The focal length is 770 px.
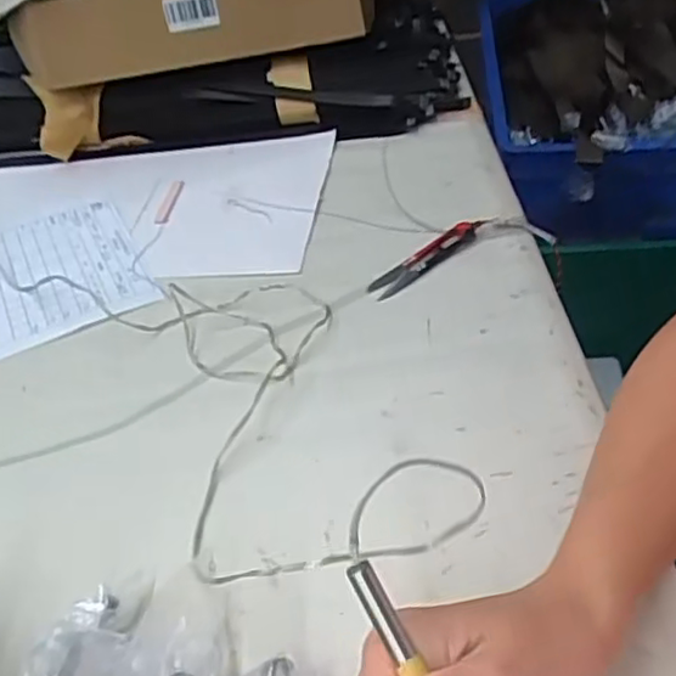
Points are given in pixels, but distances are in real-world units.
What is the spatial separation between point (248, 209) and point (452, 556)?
1.403 feet

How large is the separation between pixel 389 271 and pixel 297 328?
0.091m

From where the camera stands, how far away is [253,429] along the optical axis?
0.483 metres

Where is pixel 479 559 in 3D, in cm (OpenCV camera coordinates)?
(7.3, 11.5, 39.1)

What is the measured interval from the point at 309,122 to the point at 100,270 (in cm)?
29.5

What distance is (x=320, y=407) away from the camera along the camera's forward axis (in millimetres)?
493

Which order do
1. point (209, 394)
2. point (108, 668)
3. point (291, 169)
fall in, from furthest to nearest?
1. point (291, 169)
2. point (209, 394)
3. point (108, 668)

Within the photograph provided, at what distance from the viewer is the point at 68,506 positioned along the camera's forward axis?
0.492m

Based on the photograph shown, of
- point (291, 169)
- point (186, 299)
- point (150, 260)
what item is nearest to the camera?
point (186, 299)

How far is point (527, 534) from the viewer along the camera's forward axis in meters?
0.398

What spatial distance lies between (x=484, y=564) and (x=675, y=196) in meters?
1.065

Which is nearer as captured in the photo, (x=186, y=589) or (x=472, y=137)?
(x=186, y=589)

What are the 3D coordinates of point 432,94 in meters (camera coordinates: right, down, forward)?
(0.102, -0.262, 0.835)

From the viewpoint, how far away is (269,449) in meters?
0.470

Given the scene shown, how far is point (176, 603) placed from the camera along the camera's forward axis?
38.2 centimetres

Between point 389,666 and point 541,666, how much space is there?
54 millimetres

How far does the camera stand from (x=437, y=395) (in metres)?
0.487

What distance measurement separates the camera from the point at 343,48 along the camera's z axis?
0.841 metres

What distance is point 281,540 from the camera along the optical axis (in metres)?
0.419

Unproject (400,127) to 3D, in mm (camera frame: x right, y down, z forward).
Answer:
(67, -222, 819)

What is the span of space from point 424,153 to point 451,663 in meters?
0.602

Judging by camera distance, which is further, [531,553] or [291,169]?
[291,169]

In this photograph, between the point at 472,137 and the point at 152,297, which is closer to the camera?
the point at 152,297
